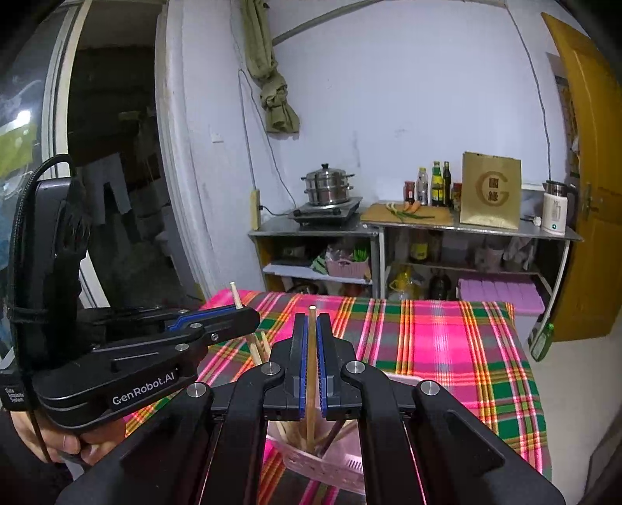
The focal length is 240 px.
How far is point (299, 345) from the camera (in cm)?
9.2
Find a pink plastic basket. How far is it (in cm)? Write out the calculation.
Position in the image: (348, 269)
Edges: (326, 267), (368, 270)
Apparent size = sqrt((368 - 326)^2 + (270 - 267)^2) = 42 px
True size ≈ 22.0 cm
Depth = focal length * true size / apparent size = 240 * 22.0 / 42 = 125.7 cm
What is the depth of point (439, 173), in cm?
115.7
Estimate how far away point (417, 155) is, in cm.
120.6
